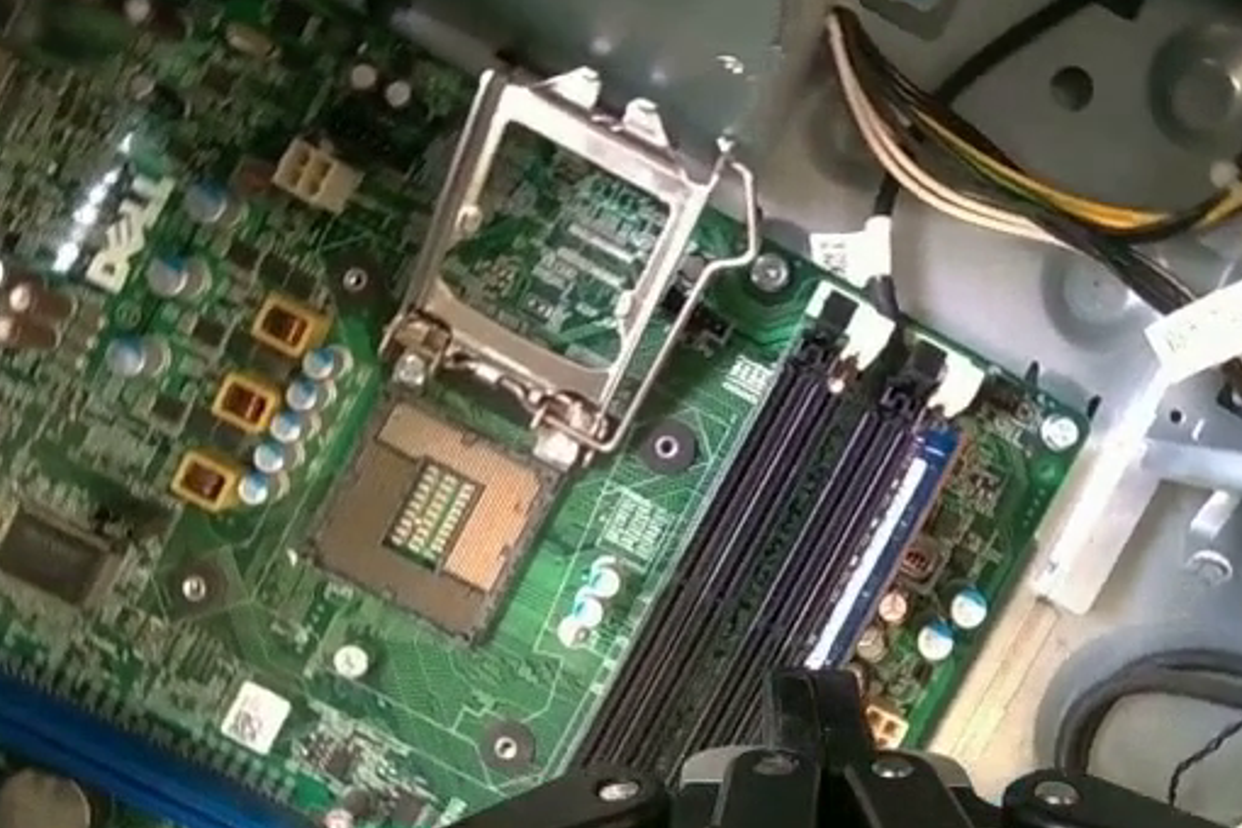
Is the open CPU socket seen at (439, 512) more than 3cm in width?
Yep.
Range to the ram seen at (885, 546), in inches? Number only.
7.9
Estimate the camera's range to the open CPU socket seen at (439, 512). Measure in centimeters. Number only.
20.7
